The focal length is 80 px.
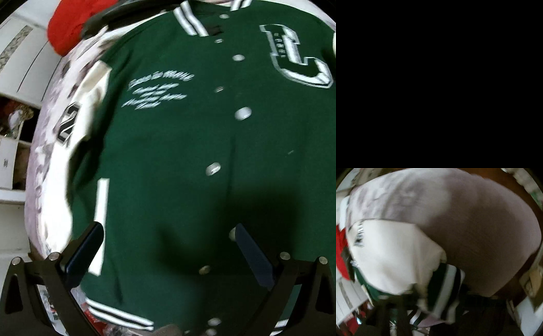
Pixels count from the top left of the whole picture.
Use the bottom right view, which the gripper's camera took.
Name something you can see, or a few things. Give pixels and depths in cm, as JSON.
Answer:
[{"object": "cream sleeve", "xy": [392, 258], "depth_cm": 11.1}]

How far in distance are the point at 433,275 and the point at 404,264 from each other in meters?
0.045

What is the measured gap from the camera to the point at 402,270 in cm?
10.8

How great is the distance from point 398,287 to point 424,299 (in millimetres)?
62

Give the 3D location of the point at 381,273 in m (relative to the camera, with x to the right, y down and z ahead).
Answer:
(-0.111, 0.039, 0.123)

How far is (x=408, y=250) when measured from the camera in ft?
0.351

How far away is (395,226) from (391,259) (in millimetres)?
55

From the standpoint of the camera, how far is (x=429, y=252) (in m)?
0.102

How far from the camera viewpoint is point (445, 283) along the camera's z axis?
8.7cm

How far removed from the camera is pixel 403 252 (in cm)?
10.7

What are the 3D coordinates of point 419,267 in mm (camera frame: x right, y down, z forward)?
(-26, 20, 102)

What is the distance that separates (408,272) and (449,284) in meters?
0.060

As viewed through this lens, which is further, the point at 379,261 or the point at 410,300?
the point at 379,261

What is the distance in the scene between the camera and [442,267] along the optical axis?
0.325 ft

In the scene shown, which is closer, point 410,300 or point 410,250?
point 410,300

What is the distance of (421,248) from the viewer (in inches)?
4.11

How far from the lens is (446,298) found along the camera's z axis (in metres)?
0.078
